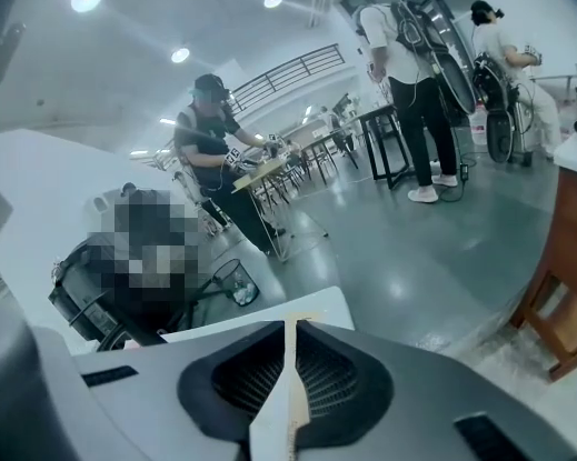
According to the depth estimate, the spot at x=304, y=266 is 117.5 cm from the camera.
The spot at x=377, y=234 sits 105.8 cm from the camera.
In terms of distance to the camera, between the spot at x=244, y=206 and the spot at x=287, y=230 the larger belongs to the spot at x=287, y=230.
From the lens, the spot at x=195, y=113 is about 101.5 cm away.
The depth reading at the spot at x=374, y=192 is 164.2 cm.
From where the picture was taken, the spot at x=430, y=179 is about 100.5 cm away.
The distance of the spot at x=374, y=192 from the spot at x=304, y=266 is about 113.4 cm.
